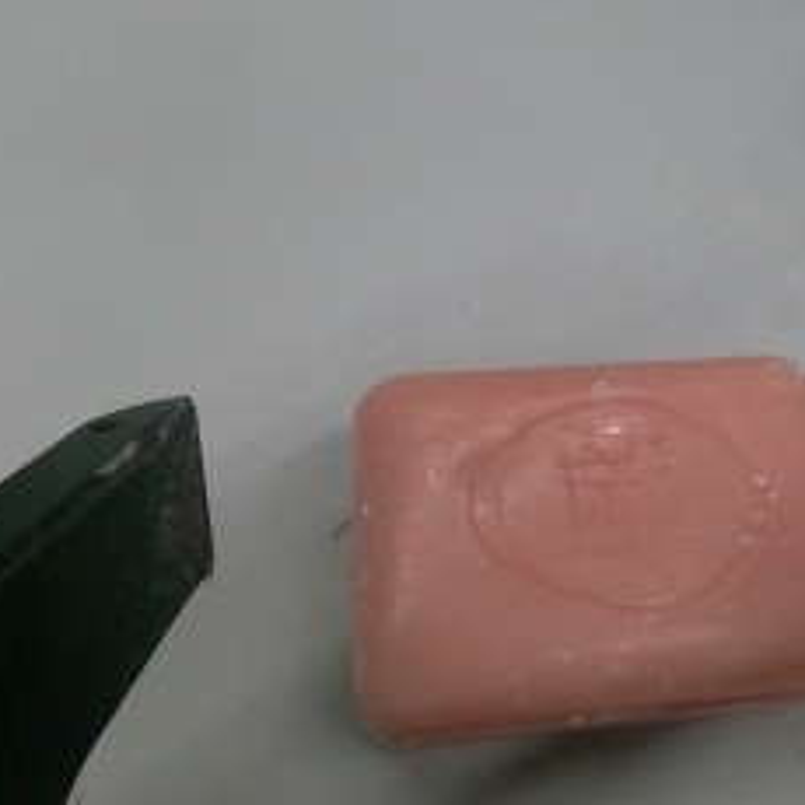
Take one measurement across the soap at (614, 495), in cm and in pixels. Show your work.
Real size ≈ 5.1 cm
Edge pixels: (602, 364), (635, 720)
Size in pixels = √((635 - 602)² + (720 - 364)²) = 358 px
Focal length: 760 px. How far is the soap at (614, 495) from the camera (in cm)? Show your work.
Depth = focal length · real size / size in pixels = 760 · 5.1 / 358 = 10.8 cm
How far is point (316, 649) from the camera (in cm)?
12.1
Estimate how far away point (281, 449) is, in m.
0.138
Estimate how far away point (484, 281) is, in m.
0.162
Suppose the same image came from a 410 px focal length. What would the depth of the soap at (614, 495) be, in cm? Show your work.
Depth = focal length · real size / size in pixels = 410 · 5.1 / 358 = 5.8 cm
